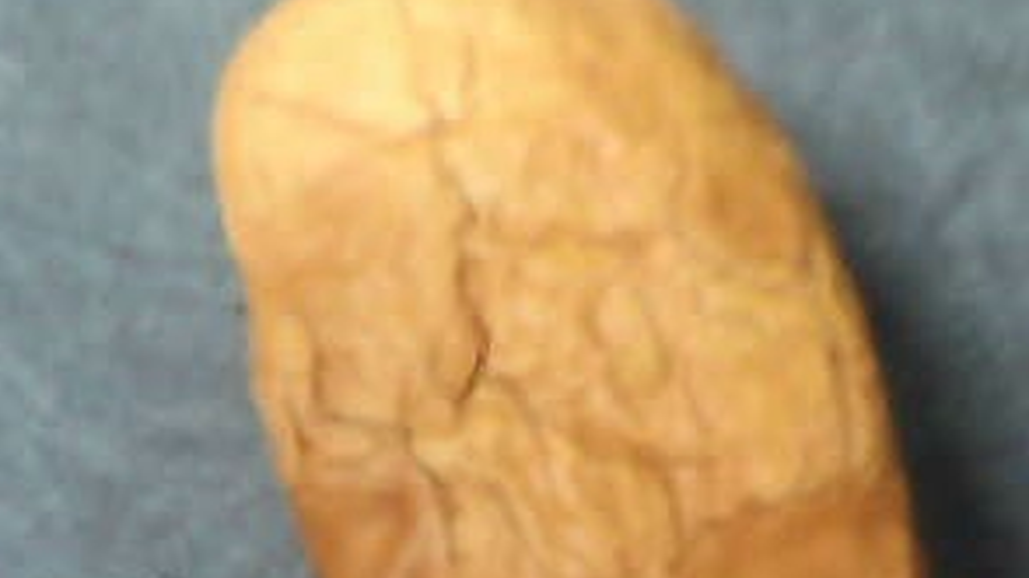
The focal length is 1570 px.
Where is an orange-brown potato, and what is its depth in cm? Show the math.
Location: (568, 404)
Opposite edges: (296, 516), (865, 329)
Size in the image = √((865 - 296)² + (516 - 329)²) = 599 px
True size ≈ 4.7 cm
Distance = focal length × true size / size in the image = 1570 × 4.7 / 599 = 12.3 cm
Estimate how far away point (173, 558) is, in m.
0.166
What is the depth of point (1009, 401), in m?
0.165
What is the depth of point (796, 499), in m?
0.118
